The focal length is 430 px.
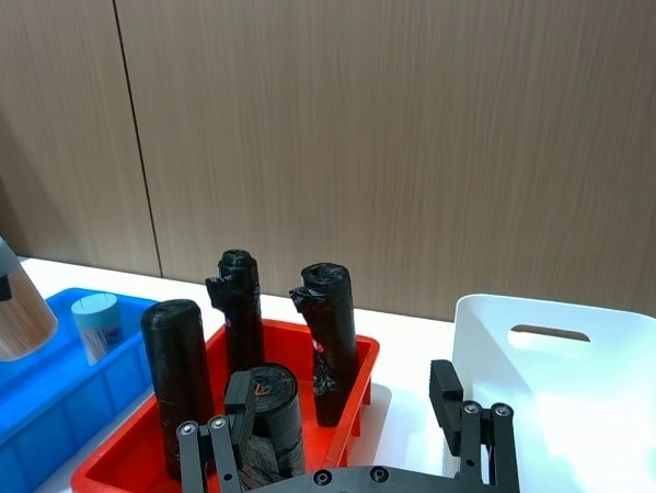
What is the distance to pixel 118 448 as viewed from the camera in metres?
0.333

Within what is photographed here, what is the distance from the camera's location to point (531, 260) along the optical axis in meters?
0.556

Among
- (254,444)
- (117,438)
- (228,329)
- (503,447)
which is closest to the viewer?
(503,447)

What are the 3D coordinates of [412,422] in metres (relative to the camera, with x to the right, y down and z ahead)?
(0.087, 0.182, 0.444)

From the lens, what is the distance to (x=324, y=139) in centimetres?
58.2

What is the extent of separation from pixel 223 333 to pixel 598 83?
1.617ft

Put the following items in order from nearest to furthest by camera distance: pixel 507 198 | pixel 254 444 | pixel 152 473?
pixel 254 444 < pixel 152 473 < pixel 507 198

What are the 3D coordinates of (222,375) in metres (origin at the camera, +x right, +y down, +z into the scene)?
(-0.114, 0.140, 0.471)

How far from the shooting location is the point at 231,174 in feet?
2.116

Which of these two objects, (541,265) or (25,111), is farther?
(25,111)

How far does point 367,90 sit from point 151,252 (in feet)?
1.507

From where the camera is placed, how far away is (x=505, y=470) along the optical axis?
0.387 ft

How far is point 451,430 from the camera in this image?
0.138 m

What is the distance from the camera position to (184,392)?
0.343 meters

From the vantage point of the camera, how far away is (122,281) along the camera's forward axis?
29.57 inches

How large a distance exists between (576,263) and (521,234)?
0.076 metres

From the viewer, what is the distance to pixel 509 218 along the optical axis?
0.546m

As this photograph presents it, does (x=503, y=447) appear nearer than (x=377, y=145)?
Yes

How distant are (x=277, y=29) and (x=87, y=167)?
16.04 inches

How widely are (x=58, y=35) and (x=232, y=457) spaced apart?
74.4 cm

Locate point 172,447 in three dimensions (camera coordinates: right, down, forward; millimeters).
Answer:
(-130, 169, 361)

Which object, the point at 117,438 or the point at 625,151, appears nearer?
the point at 117,438

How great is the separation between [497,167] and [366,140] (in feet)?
0.552
